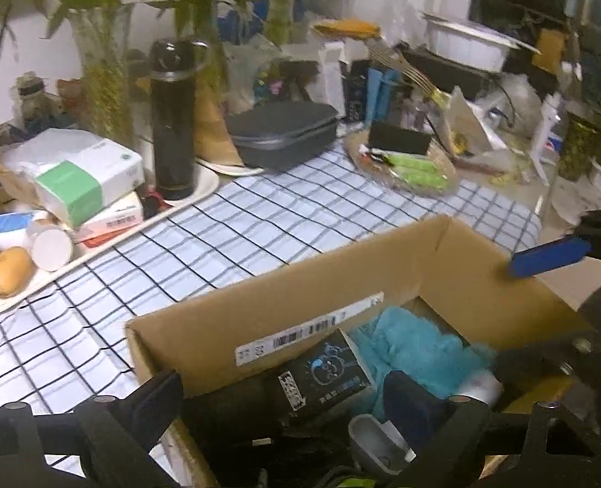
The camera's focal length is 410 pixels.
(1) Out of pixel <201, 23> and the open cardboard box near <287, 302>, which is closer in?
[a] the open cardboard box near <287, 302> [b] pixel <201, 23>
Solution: [a]
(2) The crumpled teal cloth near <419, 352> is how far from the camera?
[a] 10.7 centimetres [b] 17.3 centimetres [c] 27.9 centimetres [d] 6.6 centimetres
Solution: [c]
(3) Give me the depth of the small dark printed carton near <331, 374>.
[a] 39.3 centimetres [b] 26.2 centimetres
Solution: [b]
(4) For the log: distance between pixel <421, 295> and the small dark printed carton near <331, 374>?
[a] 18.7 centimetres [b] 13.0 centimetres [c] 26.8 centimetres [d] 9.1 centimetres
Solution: [b]
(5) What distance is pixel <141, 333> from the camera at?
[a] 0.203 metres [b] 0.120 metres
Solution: [a]
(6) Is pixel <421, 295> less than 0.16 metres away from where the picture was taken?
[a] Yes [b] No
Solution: [b]
